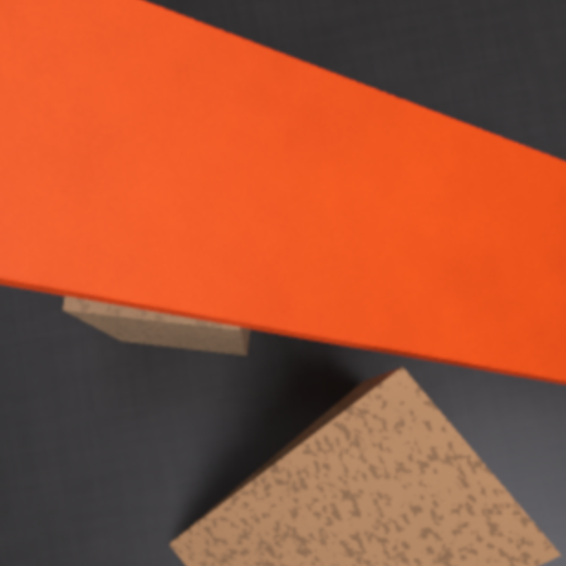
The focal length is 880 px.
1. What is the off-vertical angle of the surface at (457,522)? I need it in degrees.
45
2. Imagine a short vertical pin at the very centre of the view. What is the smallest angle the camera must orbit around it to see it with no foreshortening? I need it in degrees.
81
